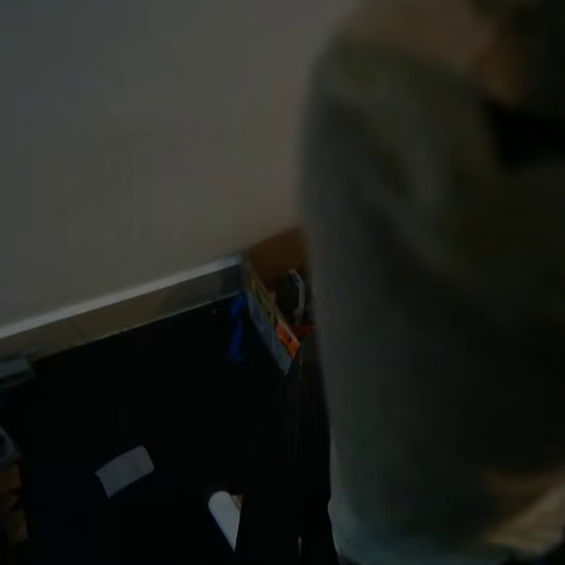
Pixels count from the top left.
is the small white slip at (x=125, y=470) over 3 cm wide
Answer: Yes
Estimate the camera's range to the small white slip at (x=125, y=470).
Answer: Estimated at 67.7 cm.
